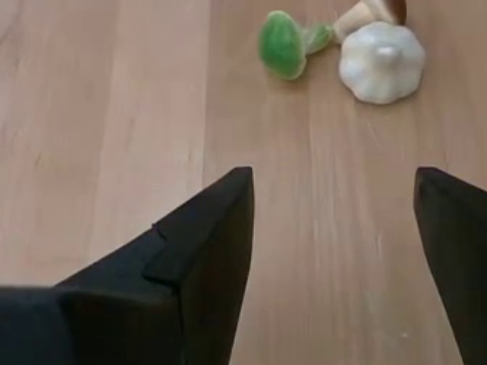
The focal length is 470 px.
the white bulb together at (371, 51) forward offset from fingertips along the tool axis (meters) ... 0.10
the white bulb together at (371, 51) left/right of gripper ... right
